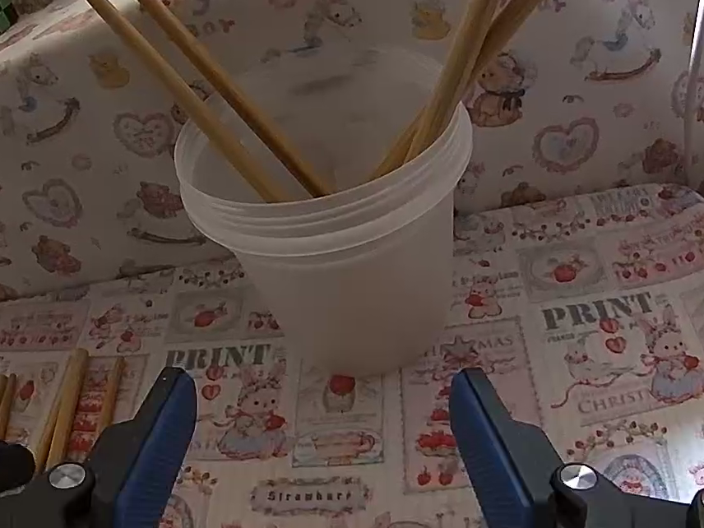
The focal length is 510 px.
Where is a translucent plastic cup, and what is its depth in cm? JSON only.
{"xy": [354, 267], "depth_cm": 14.5}
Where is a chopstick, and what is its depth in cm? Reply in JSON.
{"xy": [161, 15], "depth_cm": 17.0}
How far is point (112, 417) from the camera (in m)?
0.21
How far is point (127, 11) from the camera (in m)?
0.18
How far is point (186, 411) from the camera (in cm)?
10.9
